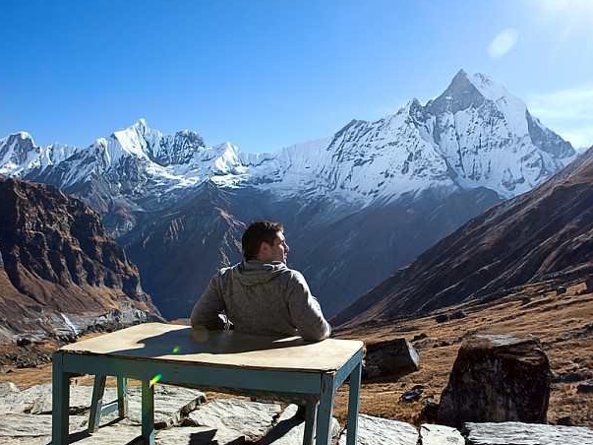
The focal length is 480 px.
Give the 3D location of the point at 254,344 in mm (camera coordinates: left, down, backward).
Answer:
(331, 969, -3916)

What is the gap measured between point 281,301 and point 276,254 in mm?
458

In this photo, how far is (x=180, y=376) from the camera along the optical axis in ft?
11.1

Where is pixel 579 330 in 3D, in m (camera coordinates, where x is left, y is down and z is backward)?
(-12.66, 4.83, -20.80)

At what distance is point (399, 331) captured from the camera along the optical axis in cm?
4781

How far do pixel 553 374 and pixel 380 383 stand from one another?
5473 millimetres

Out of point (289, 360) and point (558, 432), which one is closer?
point (289, 360)

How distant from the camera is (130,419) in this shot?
18.9ft

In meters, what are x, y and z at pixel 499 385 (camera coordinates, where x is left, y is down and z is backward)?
(-3.59, 2.88, -8.37)

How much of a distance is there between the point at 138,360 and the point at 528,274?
79.1 metres

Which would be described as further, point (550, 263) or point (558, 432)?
point (550, 263)

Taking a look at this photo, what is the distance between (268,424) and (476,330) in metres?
29.2

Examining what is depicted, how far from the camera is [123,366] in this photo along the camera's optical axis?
3536 mm

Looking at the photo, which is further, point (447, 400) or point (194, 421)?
point (447, 400)

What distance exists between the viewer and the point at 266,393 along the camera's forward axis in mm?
3666

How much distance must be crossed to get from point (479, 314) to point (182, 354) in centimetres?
4468

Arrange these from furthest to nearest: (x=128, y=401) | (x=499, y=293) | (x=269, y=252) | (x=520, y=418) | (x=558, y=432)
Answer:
1. (x=499, y=293)
2. (x=520, y=418)
3. (x=128, y=401)
4. (x=558, y=432)
5. (x=269, y=252)

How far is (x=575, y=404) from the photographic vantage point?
9.46 metres

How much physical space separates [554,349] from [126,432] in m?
16.7

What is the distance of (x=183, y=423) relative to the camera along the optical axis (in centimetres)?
577

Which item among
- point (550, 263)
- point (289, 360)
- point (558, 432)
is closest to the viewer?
point (289, 360)

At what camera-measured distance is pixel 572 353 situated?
15663mm

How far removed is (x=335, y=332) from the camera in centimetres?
7237
